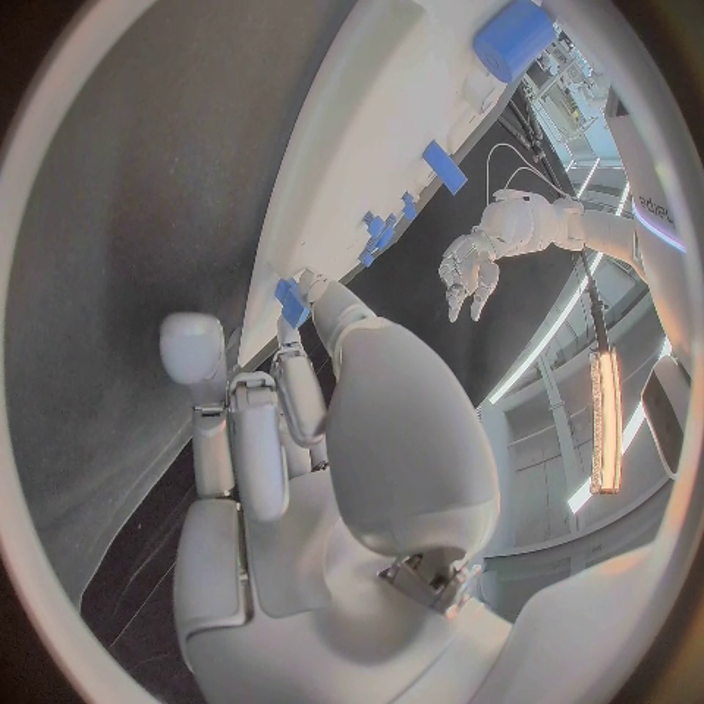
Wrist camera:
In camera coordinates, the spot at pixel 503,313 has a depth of 1.001 metres.
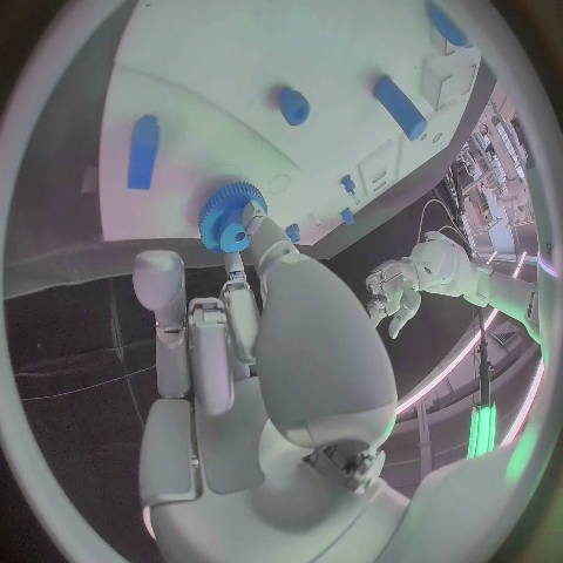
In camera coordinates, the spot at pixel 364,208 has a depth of 0.312 metres.
